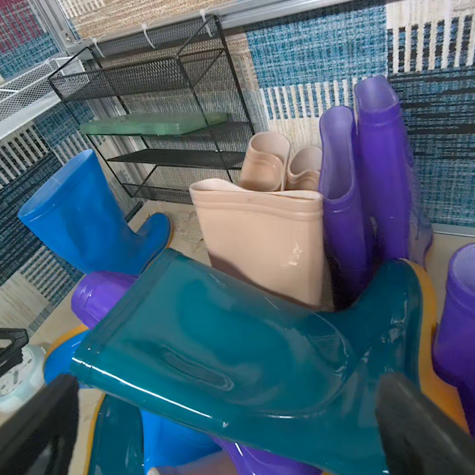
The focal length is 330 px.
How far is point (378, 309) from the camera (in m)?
0.318
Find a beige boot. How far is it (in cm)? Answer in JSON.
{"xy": [260, 229], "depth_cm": 31.0}
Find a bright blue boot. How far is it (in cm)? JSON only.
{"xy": [71, 212], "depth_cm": 52.2}
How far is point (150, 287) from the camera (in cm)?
29.4
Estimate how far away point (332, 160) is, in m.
0.338
